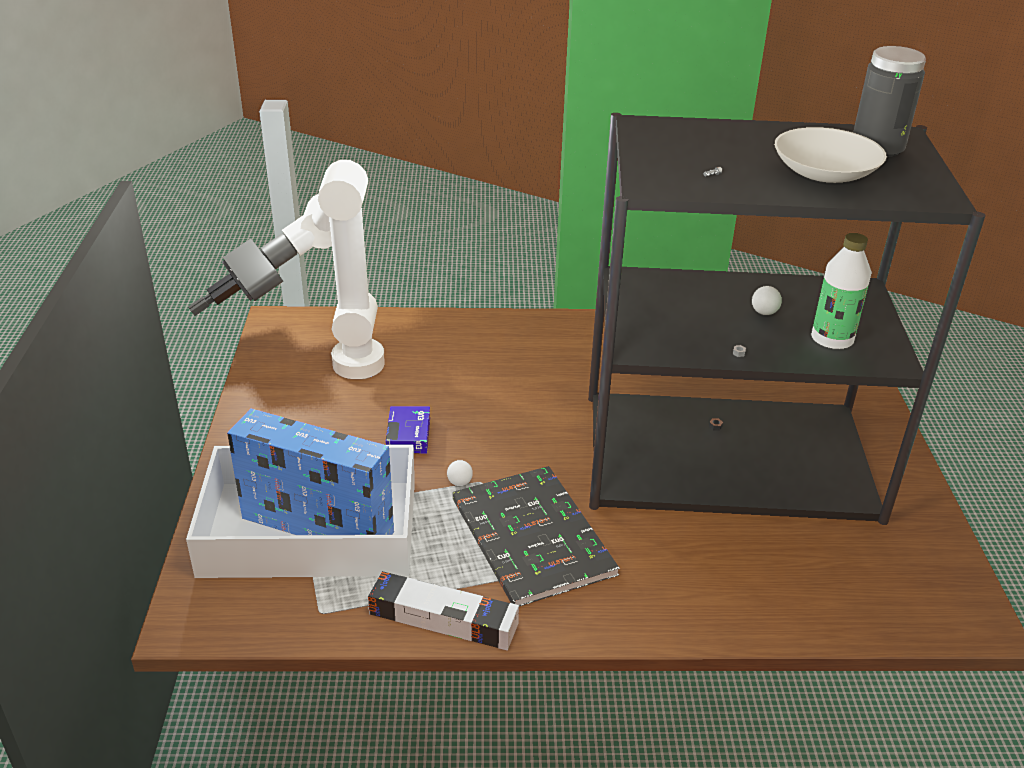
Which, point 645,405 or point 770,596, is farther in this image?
point 645,405

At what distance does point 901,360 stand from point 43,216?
10.937ft

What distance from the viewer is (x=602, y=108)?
2.541 meters

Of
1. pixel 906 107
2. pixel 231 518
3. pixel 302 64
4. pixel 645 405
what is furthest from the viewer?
pixel 302 64

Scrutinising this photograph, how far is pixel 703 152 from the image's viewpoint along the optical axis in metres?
1.443

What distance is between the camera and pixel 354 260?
5.781 ft

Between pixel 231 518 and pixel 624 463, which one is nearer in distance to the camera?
pixel 231 518

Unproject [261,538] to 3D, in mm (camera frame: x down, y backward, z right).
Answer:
(211, -1452, -342)

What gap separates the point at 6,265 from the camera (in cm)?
358.9

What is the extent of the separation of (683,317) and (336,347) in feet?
2.155

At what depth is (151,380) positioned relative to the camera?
2.047 m

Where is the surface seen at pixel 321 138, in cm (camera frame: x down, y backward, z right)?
(-104.0, -449.6, -80.7)

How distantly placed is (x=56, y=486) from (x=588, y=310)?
1.013 m

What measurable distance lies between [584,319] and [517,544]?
0.646 metres

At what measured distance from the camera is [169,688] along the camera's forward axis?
218.0 cm

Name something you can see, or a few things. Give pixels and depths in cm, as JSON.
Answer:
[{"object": "box", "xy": [444, 610], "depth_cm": 140.3}, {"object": "ball", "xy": [766, 300], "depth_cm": 155.7}]

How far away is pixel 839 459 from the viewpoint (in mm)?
1711

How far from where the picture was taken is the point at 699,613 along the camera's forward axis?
146.1 centimetres
